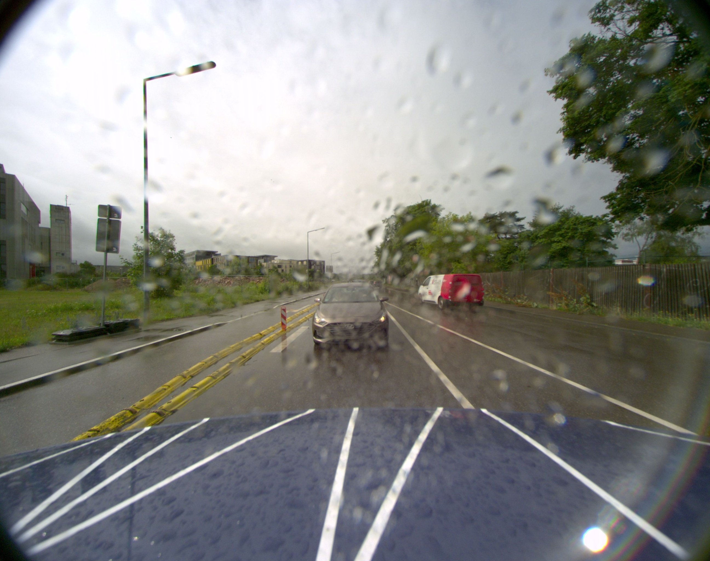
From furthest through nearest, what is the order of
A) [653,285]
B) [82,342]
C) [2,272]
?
[2,272], [653,285], [82,342]

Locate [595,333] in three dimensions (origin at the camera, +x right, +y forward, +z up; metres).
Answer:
(8.05, 8.41, -1.68)

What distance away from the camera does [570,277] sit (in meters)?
12.0

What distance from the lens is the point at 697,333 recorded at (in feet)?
24.1

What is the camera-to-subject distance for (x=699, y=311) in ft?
25.1

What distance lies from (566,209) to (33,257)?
435 ft

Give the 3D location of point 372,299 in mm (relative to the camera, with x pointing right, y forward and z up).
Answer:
(493, 7695, -495)

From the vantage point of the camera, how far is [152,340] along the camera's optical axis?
22.8 feet

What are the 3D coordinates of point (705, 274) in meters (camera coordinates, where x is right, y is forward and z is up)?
(10.42, 7.44, 0.27)

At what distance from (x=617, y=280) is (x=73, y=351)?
17.5 meters

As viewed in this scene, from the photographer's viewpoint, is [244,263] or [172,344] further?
[244,263]

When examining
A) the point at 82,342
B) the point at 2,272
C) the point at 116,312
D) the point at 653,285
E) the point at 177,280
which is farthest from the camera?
the point at 2,272

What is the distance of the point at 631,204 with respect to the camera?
1418cm

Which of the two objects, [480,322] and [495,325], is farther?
[495,325]

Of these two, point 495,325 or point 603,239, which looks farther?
point 603,239

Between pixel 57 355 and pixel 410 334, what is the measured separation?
844 centimetres

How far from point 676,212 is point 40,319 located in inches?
1207

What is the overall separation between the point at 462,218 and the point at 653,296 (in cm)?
1693

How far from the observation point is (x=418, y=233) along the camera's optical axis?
103 ft

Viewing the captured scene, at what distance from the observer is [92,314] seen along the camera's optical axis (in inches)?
444

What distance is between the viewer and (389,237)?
44.7 metres

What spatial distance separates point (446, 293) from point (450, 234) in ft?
41.1

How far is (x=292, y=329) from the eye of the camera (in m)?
8.18
